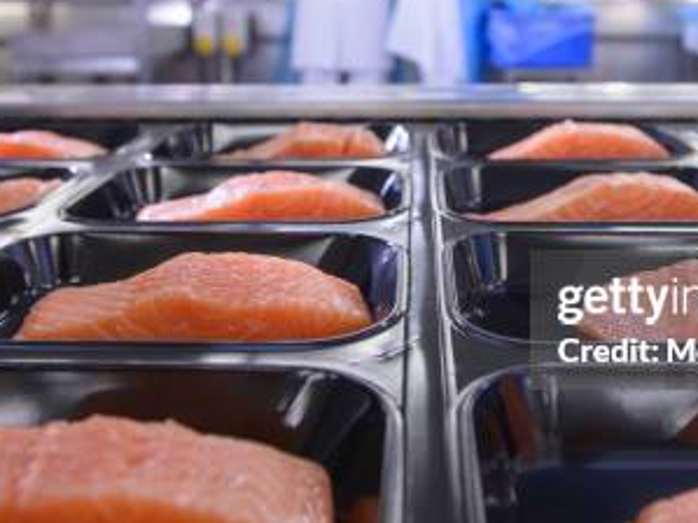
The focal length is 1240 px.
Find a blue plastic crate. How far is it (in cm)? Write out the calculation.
Pixel: (542, 38)
Opposite edges: (486, 40), (594, 33)
Size in pixels = sqrt((594 - 486)^2 + (40 - 33)^2) = 108 px
True size ≈ 38.7 cm
Distance from the camera = focal length * true size / size in pixels = 1240 * 38.7 / 108 = 444.3 cm
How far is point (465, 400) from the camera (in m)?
1.484
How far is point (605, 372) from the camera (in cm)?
153.2
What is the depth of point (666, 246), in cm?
179.5
